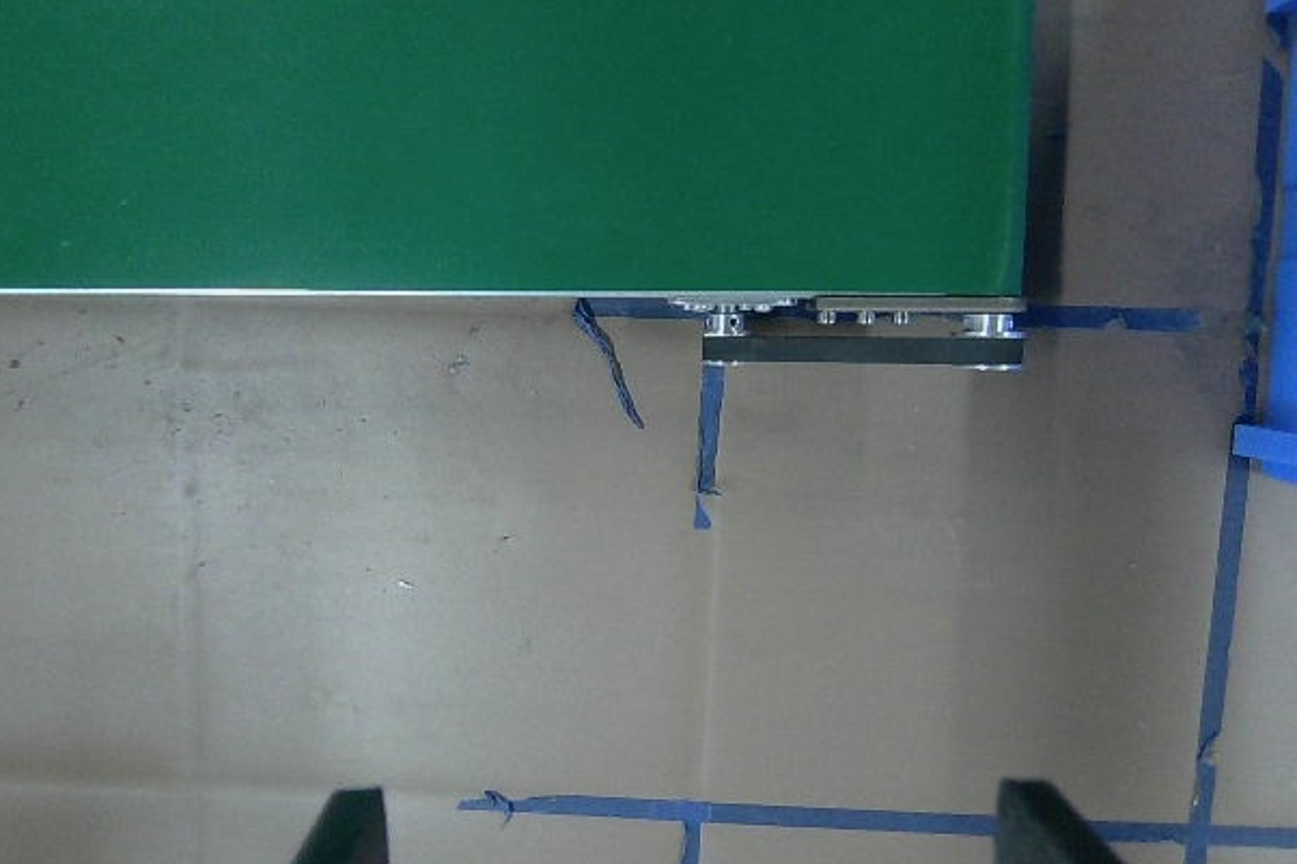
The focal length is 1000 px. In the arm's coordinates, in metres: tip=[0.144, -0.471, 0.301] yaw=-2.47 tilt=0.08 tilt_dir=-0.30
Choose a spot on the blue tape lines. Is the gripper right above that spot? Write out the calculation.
Blue tape lines: at (696, 813)
Spot straight below the gripper: (670, 540)
Error right in the picture ≈ 0.010 m
Error up in the picture ≈ -0.132 m
Picture right, in the arm's axes = (cos(yaw), sin(yaw)) = (cos(-2.47), sin(-2.47)) = (-0.783, -0.622)
Picture up, in the arm's axes = (-sin(yaw), cos(yaw)) = (0.622, -0.783)
Move = error right * picture right + error up * picture up = 0.010 * (-0.783, -0.622) + (-0.132) * (0.622, -0.783) = (-0.090, 0.097) m
New position = tip + move = (0.144, -0.471) + (-0.090, 0.097) = (0.054, -0.374) m
Length of the move = sqrt((-0.090)^2 + 0.097^2) = 0.132 m
Lined up (within 0.02 m)? 0.132 >= 0.02, so no
